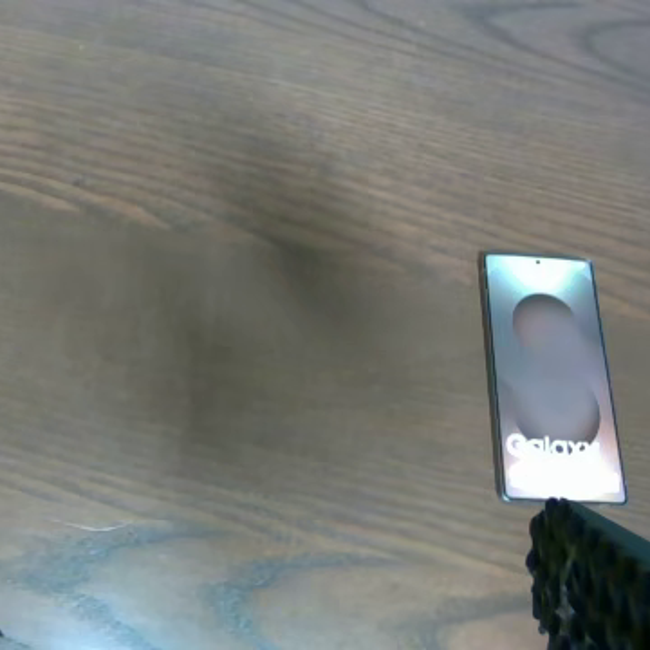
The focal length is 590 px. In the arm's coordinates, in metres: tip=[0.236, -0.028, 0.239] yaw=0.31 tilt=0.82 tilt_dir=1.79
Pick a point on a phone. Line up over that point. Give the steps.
Phone: pixel (551, 399)
Going straight down, the gripper lands at: (207, 544)
Error right in the picture ≈ 0.216 m
Error up in the picture ≈ 0.090 m
Picture right, in the arm's axes = (cos(yaw), sin(yaw)) = (cos(0.31), sin(0.31)) = (0.952, 0.305)
Picture up, in the arm's axes = (-sin(yaw), cos(yaw)) = (-0.305, 0.952)
Move = error right × picture right + error up × picture up = 0.216 × (0.952, 0.305) + 0.090 × (-0.305, 0.952) = (0.178, 0.152) m
Goal = tip + move = (0.236, -0.028) + (0.178, 0.152) = (0.414, 0.124) m
Length of the move = √(0.178² + 0.152²) = 0.234 m
Lined up before the move (within 0.02 m)? 0.234 ≥ 0.02, so no
